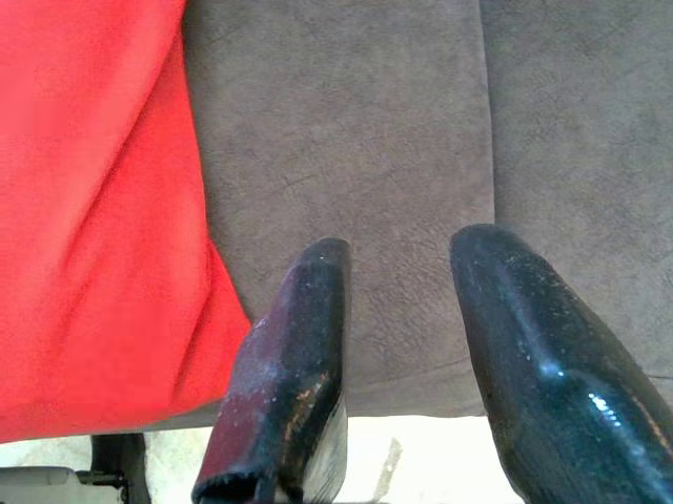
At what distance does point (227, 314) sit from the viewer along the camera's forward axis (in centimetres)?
21.0

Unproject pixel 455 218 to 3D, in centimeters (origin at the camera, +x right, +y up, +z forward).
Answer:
(6.7, 1.4, 23.8)

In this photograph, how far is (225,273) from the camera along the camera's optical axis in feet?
0.71

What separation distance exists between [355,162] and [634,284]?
0.568 ft

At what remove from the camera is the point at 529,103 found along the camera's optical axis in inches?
9.88

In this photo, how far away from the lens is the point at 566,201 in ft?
0.80

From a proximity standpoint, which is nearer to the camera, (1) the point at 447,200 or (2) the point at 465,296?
(2) the point at 465,296

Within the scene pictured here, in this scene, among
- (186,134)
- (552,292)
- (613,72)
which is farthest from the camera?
(613,72)

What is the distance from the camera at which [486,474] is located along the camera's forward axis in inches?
24.34

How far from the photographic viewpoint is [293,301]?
0.07 metres

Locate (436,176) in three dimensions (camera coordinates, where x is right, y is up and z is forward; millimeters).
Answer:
(56, 38, 237)

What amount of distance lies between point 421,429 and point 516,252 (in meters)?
0.63

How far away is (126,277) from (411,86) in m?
0.18

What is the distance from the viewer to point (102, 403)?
0.17 metres

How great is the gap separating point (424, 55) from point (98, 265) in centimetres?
20.3

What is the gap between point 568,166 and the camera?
0.24 meters

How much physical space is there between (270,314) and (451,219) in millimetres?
188

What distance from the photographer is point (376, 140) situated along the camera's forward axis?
0.23 m

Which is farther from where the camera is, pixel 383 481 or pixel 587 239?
pixel 383 481

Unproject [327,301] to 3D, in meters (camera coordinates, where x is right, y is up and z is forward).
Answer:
(-0.001, -0.009, 0.067)

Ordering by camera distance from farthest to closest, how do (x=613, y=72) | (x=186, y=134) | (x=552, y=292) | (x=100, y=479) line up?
(x=100, y=479), (x=613, y=72), (x=186, y=134), (x=552, y=292)

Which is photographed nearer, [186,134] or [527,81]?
[186,134]

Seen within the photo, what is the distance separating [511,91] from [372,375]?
0.19 meters
